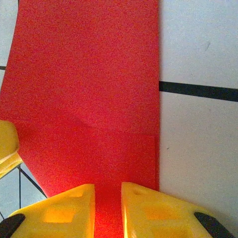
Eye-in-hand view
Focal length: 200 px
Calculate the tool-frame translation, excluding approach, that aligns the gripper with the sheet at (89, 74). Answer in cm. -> left: 1.0, then up: 4.8
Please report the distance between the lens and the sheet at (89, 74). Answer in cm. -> 10.5
